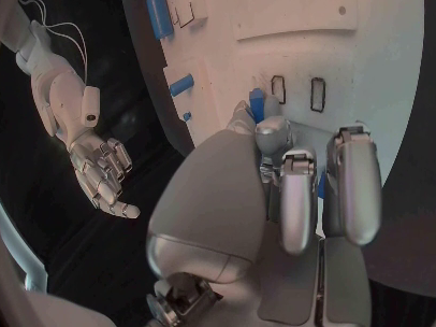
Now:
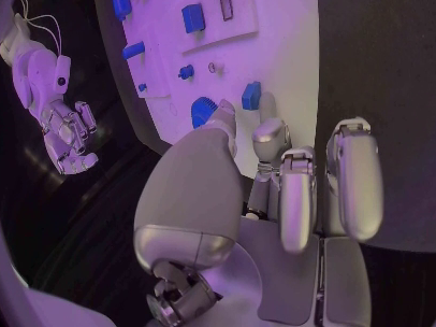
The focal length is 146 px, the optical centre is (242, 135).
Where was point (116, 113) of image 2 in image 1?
[144, 109]
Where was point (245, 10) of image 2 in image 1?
[338, 111]
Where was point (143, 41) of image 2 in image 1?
[191, 75]
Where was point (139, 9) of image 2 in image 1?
[184, 36]
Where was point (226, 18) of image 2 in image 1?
[314, 108]
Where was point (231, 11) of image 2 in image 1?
[322, 105]
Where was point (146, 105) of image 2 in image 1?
[185, 126]
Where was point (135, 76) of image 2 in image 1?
[176, 100]
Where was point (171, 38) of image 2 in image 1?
[231, 88]
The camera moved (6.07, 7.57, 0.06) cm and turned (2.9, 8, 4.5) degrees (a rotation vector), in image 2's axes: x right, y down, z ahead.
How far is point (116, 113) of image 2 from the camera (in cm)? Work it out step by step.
In image 1: (144, 109)
Lens distortion: too large to triangulate
Estimated depth ≈ 75.4 cm
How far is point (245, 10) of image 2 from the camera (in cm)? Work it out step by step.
In image 1: (338, 111)
Lens distortion: too large to triangulate
Estimated depth ≈ 11.5 cm
